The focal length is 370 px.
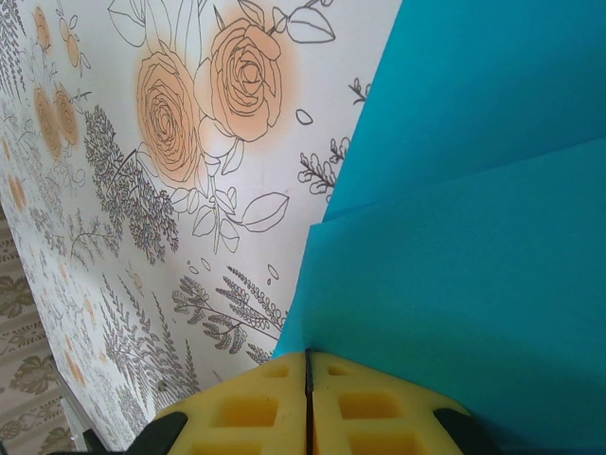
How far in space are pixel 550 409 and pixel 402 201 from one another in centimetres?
3.8

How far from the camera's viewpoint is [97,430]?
42.7 cm

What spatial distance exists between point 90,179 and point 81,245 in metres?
0.069

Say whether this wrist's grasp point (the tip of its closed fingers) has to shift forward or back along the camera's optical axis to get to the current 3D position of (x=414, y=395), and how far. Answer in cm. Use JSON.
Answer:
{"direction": "back", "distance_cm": 2.6}

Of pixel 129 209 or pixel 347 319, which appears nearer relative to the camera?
pixel 347 319

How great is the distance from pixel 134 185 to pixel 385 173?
0.115m

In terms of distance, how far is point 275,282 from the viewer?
96 mm

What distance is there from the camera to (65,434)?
638 millimetres

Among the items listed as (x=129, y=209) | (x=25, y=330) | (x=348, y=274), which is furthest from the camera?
(x=25, y=330)

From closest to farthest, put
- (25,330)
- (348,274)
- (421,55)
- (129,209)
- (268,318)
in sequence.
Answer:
(421,55), (348,274), (268,318), (129,209), (25,330)

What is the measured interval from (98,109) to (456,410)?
6.37 inches

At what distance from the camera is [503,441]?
0.060 metres

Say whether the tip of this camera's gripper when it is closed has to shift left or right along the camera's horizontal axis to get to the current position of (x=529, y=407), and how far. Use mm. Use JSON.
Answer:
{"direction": "right", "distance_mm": 33}

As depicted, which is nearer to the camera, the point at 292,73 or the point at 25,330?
the point at 292,73

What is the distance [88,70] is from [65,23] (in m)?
0.023

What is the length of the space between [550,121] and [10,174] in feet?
1.471

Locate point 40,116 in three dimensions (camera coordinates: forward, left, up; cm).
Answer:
(21.9, 15.9, 6.6)

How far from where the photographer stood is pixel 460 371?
0.062 meters

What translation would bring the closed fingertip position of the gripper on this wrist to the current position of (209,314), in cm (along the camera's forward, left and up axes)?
(3.6, 3.5, 0.5)

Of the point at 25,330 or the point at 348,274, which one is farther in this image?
the point at 25,330

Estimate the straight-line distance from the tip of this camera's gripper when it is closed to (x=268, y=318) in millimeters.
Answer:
18

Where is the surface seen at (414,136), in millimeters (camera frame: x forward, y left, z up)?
(58, -17, 14)

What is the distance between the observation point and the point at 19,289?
1.870ft

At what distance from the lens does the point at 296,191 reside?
8.1cm

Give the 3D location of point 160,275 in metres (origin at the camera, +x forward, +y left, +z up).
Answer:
(0.152, 0.060, -0.020)

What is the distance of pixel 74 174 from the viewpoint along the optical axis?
201 mm

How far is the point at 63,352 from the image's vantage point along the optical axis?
1.443 ft
